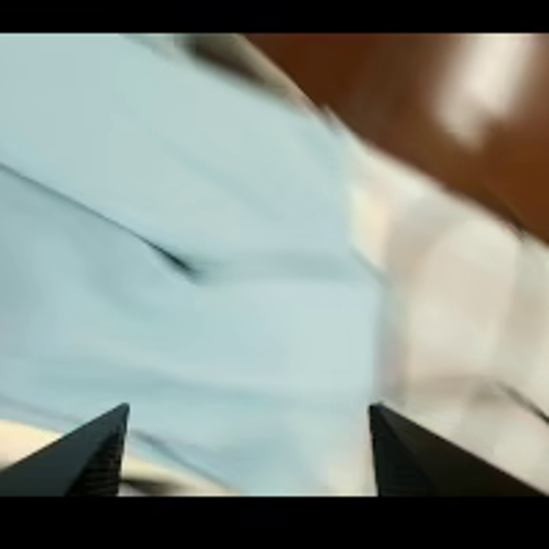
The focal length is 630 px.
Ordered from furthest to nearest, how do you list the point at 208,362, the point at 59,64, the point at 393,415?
the point at 208,362 > the point at 59,64 > the point at 393,415

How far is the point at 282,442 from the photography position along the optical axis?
1.574ft

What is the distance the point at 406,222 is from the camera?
0.454m

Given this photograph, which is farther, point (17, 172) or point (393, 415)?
point (17, 172)

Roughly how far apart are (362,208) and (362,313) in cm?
8.2

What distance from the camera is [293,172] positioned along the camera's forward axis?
1.282 feet

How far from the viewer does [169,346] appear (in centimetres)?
39.5

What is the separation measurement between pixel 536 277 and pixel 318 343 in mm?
211

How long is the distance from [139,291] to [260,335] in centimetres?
9.7

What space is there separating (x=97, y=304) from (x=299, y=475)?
0.238 metres

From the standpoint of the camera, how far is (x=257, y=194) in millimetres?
384

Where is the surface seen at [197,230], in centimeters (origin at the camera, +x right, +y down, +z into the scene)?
(-4.6, -2.6, 37.2)

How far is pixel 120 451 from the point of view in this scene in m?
0.180

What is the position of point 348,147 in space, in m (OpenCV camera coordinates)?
(0.047, -0.080, 0.405)

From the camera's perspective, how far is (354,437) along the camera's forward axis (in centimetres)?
51.5

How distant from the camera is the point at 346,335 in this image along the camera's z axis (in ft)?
1.536

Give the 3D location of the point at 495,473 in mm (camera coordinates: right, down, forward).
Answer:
(50, 45, 146)

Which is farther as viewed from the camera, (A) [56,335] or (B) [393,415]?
(A) [56,335]

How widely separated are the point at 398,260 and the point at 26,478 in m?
0.365

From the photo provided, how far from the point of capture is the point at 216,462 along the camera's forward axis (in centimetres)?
45.6

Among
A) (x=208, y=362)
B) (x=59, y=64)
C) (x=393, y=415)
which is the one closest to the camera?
(x=393, y=415)

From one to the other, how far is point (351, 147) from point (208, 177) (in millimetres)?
100

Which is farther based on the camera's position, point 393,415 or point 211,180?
point 211,180
